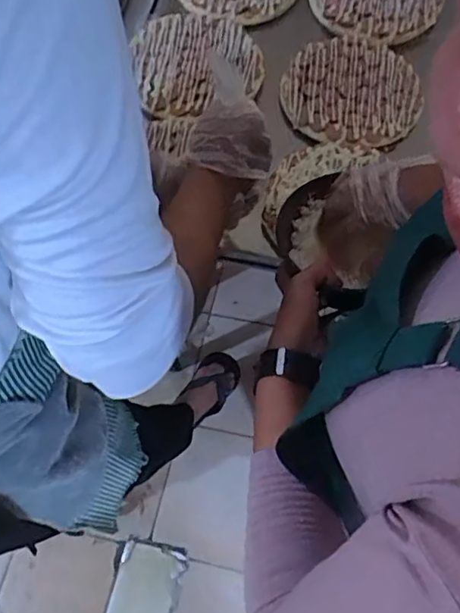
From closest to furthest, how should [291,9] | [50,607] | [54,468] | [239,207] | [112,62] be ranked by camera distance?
[112,62]
[54,468]
[239,207]
[291,9]
[50,607]

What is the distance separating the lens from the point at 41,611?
50.72 inches

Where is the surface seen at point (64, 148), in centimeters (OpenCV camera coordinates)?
(-8.1, -7.7, 28.2)

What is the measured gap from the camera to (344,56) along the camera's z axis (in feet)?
2.774

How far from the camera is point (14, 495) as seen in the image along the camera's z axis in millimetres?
499

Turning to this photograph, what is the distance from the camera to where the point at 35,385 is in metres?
0.482

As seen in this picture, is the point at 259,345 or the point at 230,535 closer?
the point at 230,535

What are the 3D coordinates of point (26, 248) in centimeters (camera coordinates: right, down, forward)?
(-11.2, -3.2, 31.7)

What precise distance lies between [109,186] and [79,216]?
0.074ft

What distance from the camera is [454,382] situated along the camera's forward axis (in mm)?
227

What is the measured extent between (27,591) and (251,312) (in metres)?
0.840

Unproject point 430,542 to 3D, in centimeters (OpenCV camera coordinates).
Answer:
(6.1, 7.2, 17.4)

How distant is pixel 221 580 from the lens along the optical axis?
51.71 inches

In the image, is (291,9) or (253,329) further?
(253,329)

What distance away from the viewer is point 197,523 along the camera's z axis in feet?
4.451

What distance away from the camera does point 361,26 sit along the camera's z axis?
2.852 ft

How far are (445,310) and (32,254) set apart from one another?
219 millimetres

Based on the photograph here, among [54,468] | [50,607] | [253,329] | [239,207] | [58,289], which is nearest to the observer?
[58,289]

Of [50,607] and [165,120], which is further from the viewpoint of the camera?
[50,607]

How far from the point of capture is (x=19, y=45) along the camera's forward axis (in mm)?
253

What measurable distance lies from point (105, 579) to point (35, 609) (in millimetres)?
162

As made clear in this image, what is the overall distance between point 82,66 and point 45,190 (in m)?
0.062

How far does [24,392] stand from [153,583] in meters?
1.004
